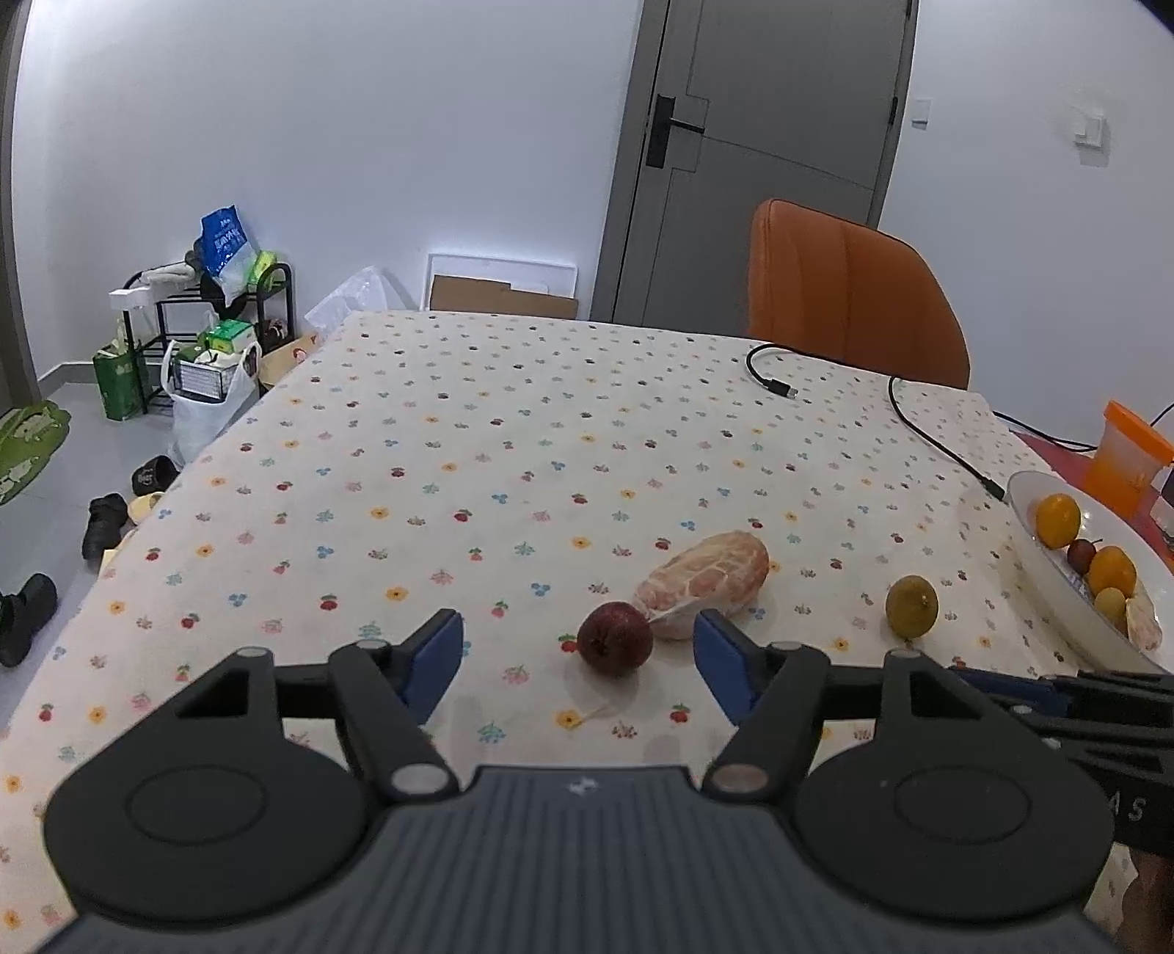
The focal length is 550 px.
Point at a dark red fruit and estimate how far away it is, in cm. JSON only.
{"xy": [615, 637], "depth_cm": 17.1}
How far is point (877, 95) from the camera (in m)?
1.216
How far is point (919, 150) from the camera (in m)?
1.193
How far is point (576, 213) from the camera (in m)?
1.485
